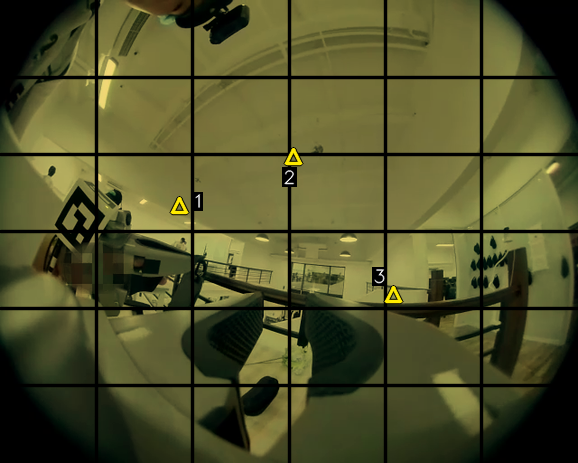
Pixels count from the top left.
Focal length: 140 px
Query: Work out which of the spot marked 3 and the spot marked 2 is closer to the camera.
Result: spot marked 3
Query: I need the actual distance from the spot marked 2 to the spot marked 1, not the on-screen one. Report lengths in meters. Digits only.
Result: 3.69
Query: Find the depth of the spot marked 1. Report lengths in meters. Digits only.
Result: 3.59
